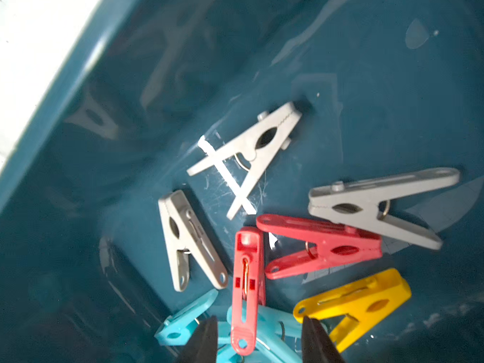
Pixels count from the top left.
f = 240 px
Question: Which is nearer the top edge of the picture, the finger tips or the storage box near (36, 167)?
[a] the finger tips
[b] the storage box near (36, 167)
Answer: b

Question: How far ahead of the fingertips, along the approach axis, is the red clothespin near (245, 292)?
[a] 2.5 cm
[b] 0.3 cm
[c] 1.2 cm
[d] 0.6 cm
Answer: a

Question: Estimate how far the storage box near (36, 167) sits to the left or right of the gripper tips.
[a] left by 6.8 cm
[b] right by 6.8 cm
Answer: a

